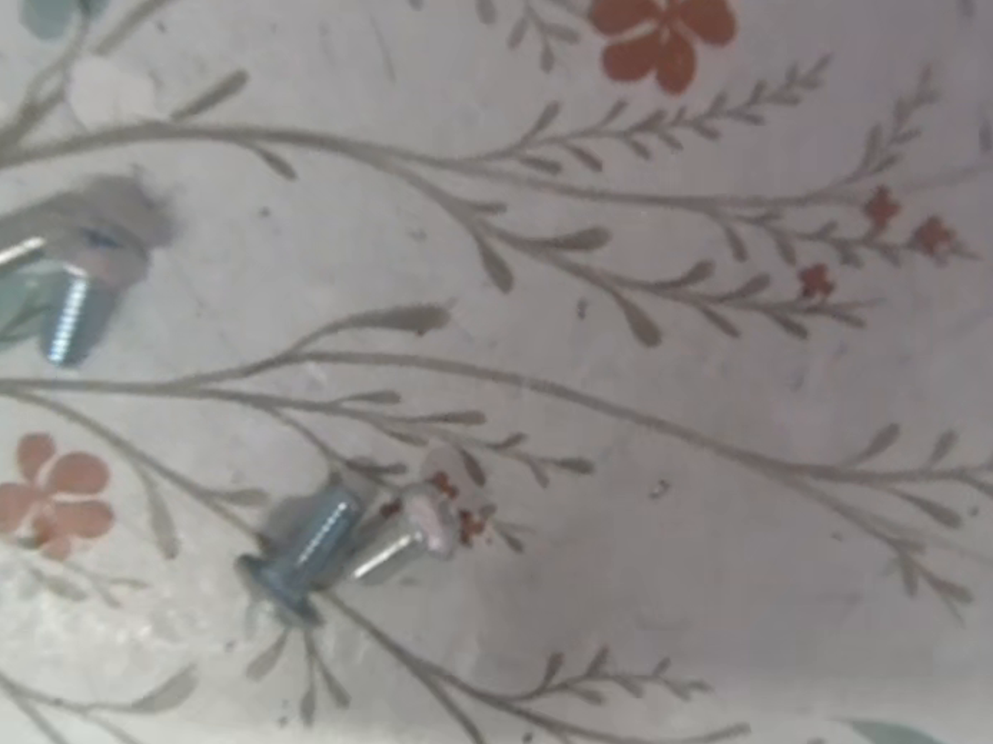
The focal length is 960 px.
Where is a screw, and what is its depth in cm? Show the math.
Pixel: (301, 564)
Opposite edges: (271, 601), (322, 492)
Size in the image = sqrt((322 - 271)^2 + (601 - 492)^2) = 120 px
Real size: about 1.5 cm
Depth = focal length * real size / size in the image = 960 * 1.5 / 120 = 12.0 cm
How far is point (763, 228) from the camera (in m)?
0.108
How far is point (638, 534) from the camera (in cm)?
11.7
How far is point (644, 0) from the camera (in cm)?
10.4
